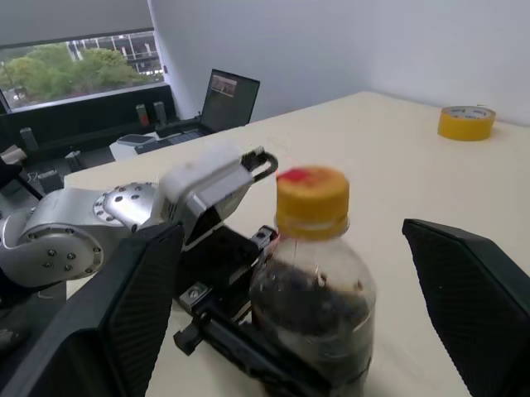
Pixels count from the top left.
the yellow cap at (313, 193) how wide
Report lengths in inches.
~1.1 inches
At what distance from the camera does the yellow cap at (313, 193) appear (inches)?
~4.7 inches
